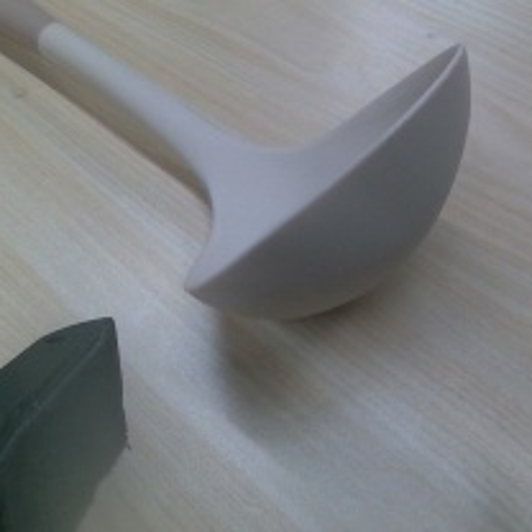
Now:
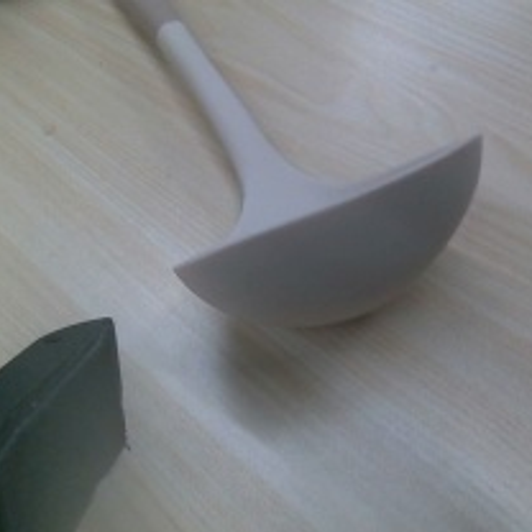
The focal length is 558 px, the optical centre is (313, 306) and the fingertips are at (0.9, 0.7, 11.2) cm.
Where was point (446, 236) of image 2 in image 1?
[439, 205]
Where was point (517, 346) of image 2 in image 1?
[518, 327]
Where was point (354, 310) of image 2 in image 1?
[347, 294]
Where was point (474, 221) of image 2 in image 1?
[473, 195]
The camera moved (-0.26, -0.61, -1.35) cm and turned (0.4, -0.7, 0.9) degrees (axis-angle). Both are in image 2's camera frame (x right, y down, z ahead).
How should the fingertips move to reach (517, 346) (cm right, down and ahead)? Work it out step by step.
Match in image 1: (518, 327)
Lens distortion: small
Corrected for the turn = (518, 327) rotated by (-0.4, 0.7, -0.9) degrees = (526, 328)
Parallax in y = 328 - 346 = -18 px
Pixels from centre = 328 - 306 = 22 px
Depth = (focal length * move down - pixels from centre * move ahead) / parallax = (558 * (-0.61) - 22 * (-1.35)) / (-18) = (-340.38 - (-29.7)) / (-18) = -310.68 / (-18) = 17.3 cm
Right of the camera = (x - centre x) * depth / focal length = (517 - 313) * 17.3 / 558 = 6.3 cm
Down from the camera = (y - centre y) * depth / focal length = (346 - 306) * 17.3 / 558 = 1.2 cm
From the fingertips = (right, down, depth) - fingertips = (6.3, 1.2, 17.3) - (0.9, 0.7, 11.2) = (5.4, 0.5, 6.1) cm
Between the fingers? no
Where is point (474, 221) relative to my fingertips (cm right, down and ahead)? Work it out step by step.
Match in image 1: (473, 195)
Lens distortion: small
Corrected for the turn = (473, 195) rotated by (-0.4, 0.7, -0.9) degrees = (478, 196)
Parallax in y = 196 - 221 = -25 px
Pixels from centre = 196 - 306 = -110 px
Depth = (focal length * move down - pixels from centre * move ahead) / parallax = (558 * (-0.61) - (-110) * (-1.35)) / (-25) = (-340.38 - 148.5) / (-25) = -488.88 / (-25) = 19.6 cm
Right of the camera = (x - centre x) * depth / focal length = (474 - 313) * 19.6 / 558 = 5.7 cm
Down from the camera = (y - centre y) * depth / focal length = (221 - 306) * 19.6 / 558 = -3.0 cm
From the fingertips = (right, down, depth) - fingertips = (5.7, -3.0, 19.6) - (0.9, 0.7, 11.2) = (4.8, -3.7, 8.4) cm
Between the fingers? no
